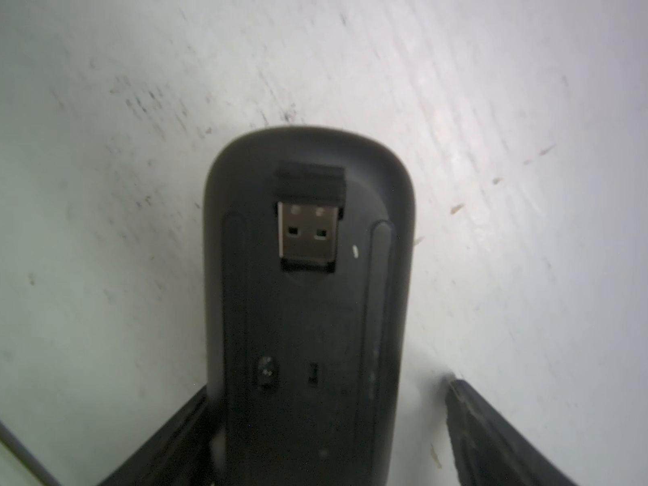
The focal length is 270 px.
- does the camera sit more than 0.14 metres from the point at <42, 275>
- no
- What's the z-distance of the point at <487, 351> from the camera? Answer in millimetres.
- 90 millimetres
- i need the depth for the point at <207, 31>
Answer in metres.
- 0.075 metres
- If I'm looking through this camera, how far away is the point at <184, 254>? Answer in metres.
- 0.088 metres
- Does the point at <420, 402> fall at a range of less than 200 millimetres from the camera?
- yes
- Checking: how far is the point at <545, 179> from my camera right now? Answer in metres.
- 0.078 metres
